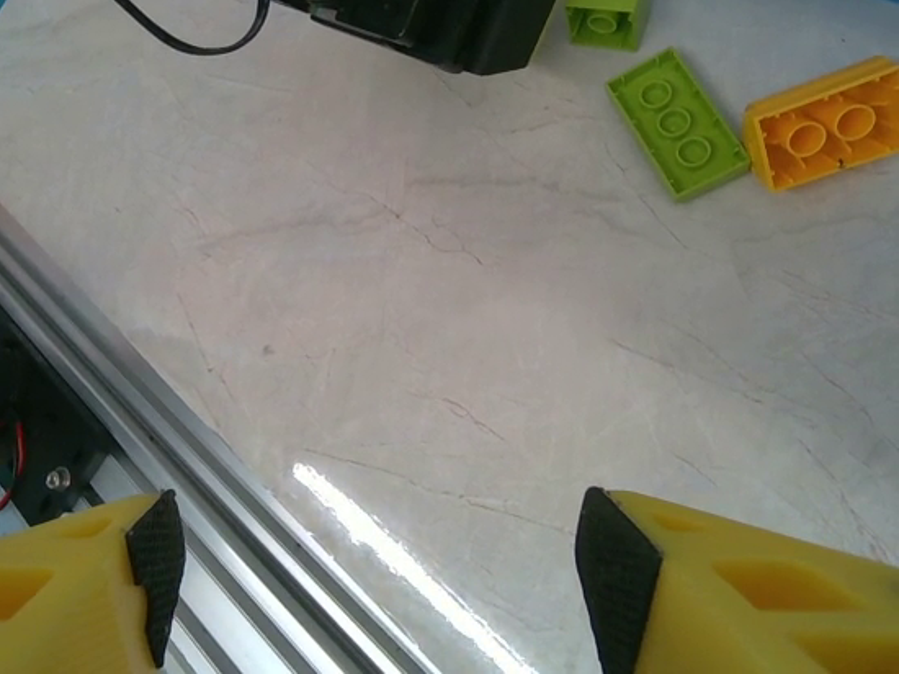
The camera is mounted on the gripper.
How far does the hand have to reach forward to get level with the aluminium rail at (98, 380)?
Something like 25.4 cm.

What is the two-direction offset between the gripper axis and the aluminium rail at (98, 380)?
You'd move 16.6 cm left and 15.2 cm down.

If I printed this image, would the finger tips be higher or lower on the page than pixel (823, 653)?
In the image, the finger tips appear higher than pixel (823, 653).

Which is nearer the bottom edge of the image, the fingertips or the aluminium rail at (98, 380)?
The fingertips are nearer the bottom of the image than the aluminium rail at (98, 380).

